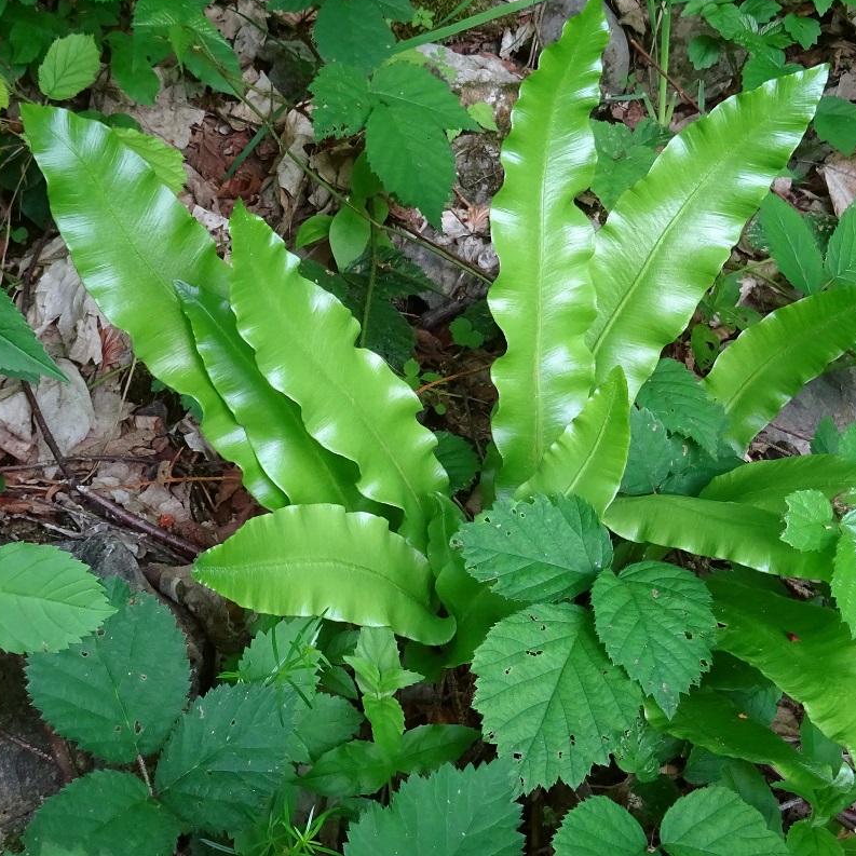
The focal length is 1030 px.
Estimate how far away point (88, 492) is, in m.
0.647
